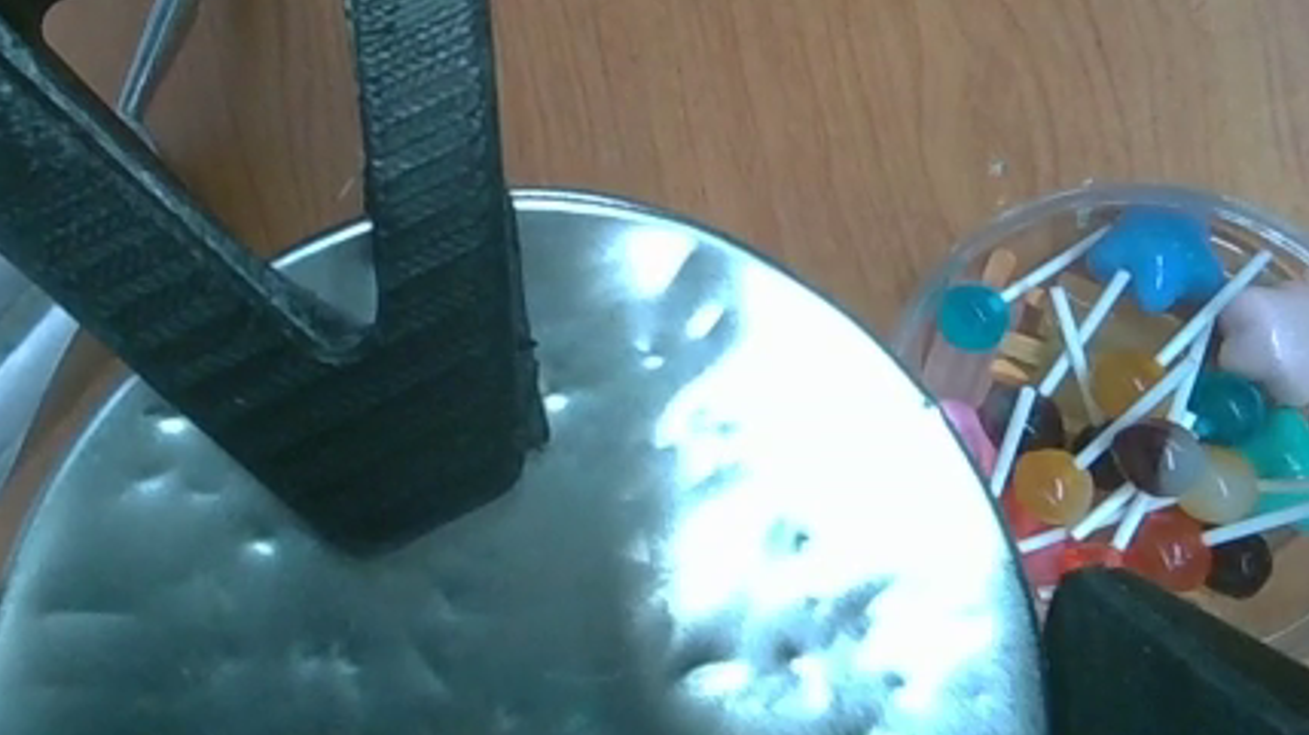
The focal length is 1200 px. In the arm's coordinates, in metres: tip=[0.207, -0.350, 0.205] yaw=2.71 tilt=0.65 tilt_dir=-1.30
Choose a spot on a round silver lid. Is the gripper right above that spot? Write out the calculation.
Round silver lid: pixel (706, 687)
Going straight down, the gripper lands at: (525, 643)
Error right in the picture ≈ 0.014 m
Error up in the picture ≈ -0.001 m
Picture right, in the arm's axes = (cos(yaw), sin(yaw)) = (cos(2.71), sin(2.71)) = (-0.908, 0.418)
Picture up, in the arm's axes = (-sin(yaw), cos(yaw)) = (-0.418, -0.908)
Move = error right · picture right + error up · picture up = 0.014 · (-0.908, 0.418) + (-0.001) · (-0.418, -0.908) = (-0.012, 0.007) m
Goal = tip + move = (0.207, -0.350) + (-0.012, 0.007) = (0.195, -0.343) m
Distance to move = √((-0.012)² + 0.007²) = 0.014 m
Lined up (within 0.02 m)? 0.014 < 0.02, so yes
